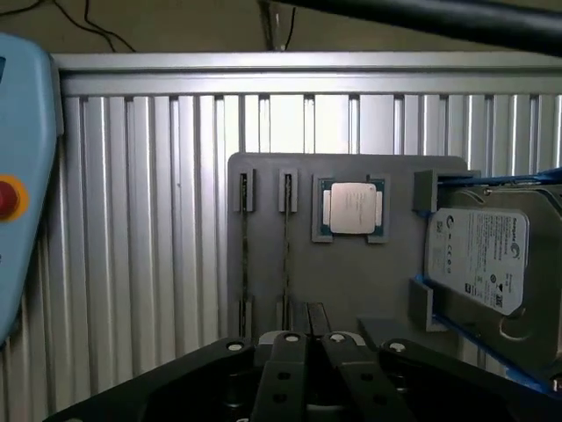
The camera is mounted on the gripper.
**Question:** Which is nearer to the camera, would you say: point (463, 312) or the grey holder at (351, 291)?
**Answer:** Point (463, 312)

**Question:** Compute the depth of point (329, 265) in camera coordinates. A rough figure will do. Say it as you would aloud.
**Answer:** Thirty centimetres

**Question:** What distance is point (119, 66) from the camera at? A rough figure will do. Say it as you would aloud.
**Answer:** Thirty centimetres

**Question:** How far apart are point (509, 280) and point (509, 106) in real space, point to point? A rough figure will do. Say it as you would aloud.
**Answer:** Nineteen centimetres

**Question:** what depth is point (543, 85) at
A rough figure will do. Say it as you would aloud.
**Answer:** Thirty centimetres

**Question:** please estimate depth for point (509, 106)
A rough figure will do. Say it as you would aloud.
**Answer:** Thirty-one centimetres

